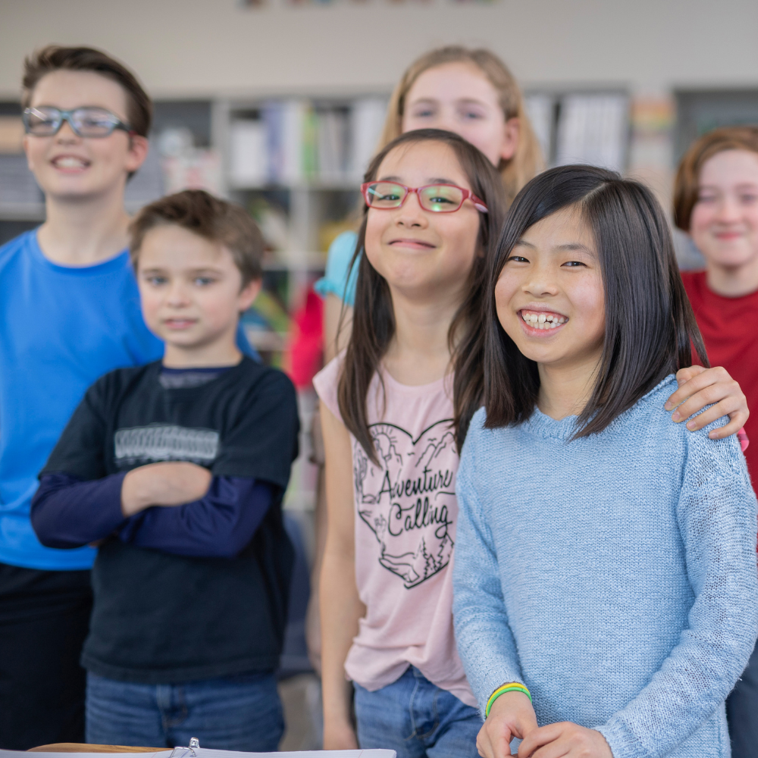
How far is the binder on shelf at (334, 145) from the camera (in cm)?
410.5
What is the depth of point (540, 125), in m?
3.793
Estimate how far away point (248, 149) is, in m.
4.164
